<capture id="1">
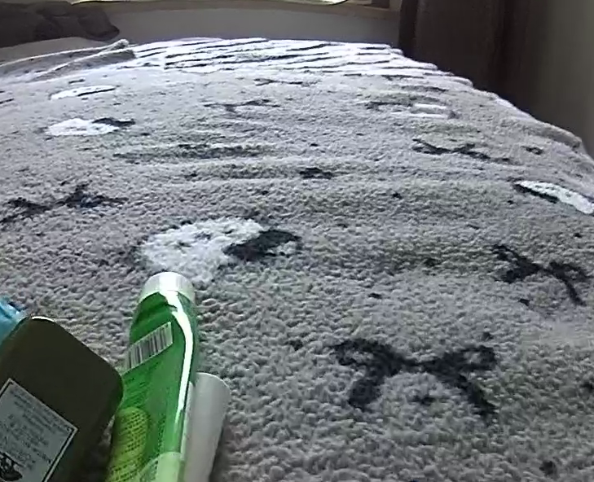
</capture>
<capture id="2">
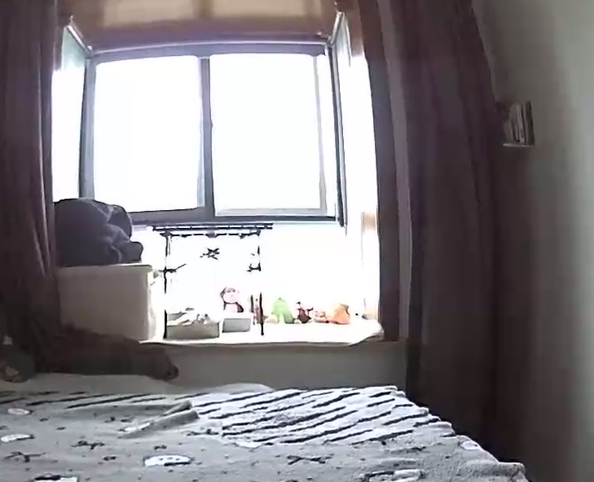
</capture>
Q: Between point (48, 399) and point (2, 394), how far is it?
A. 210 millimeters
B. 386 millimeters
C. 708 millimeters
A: A.
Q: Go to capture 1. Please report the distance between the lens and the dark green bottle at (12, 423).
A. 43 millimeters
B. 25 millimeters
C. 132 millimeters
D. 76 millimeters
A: C.
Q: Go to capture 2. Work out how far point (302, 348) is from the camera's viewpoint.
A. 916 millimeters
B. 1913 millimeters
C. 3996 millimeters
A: B.
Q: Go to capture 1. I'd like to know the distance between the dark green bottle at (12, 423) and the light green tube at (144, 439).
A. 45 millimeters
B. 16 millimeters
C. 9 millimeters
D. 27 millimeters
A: A.
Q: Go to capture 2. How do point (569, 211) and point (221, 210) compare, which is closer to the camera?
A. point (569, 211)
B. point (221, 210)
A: A.
